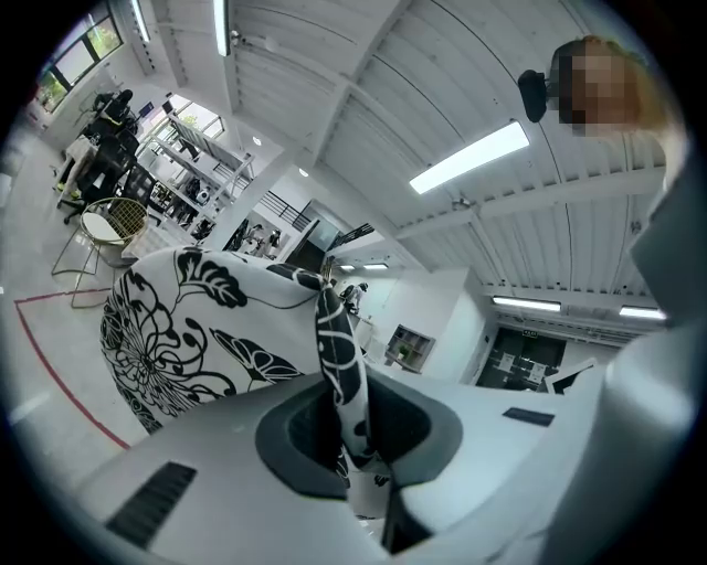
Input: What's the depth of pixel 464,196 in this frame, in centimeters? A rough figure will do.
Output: 150 centimeters
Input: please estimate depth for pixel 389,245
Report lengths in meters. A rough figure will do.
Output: 3.63 meters
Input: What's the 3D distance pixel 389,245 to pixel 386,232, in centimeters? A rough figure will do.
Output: 70 centimeters
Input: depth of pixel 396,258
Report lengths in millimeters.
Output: 4249 millimeters
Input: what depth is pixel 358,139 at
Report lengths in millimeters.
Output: 1741 millimeters
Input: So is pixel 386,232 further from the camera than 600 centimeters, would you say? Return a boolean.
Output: false
